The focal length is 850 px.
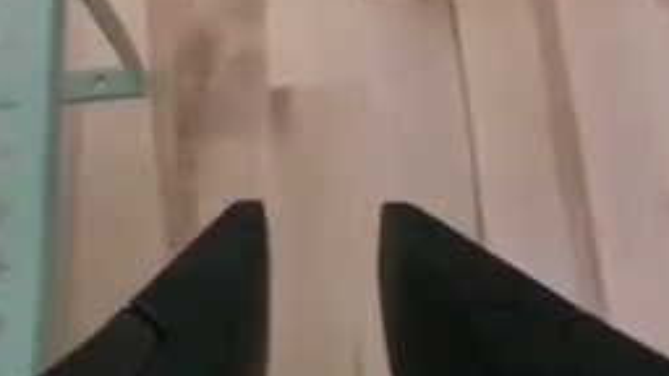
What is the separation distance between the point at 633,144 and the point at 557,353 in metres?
0.319

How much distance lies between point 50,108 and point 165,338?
0.629 ft

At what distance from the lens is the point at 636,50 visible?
38.1 cm

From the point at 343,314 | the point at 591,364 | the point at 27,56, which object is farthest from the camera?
the point at 343,314

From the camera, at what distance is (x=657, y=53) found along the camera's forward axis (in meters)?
0.380

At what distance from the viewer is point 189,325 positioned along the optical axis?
7.2cm

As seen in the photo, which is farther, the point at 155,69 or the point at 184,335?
the point at 155,69

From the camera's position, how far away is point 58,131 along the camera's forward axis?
248 mm

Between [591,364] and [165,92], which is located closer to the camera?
[591,364]

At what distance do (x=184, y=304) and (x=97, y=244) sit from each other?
12.11 inches

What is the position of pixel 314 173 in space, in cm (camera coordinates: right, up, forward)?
(-1.0, 0.7, 37.3)

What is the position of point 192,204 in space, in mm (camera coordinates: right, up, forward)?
(-64, -7, 372)

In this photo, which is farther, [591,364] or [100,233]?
[100,233]

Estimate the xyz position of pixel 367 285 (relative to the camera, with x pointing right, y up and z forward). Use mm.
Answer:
(12, -39, 359)

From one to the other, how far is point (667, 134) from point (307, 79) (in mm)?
155

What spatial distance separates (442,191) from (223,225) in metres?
0.278

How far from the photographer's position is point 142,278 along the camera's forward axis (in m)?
0.364

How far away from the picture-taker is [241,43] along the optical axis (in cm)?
39.3

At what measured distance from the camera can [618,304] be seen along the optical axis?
1.156ft

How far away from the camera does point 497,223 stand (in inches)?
14.31

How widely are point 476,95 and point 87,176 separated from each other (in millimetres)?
178

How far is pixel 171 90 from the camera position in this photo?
388 millimetres

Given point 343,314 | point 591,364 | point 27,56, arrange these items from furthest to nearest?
point 343,314 > point 27,56 > point 591,364
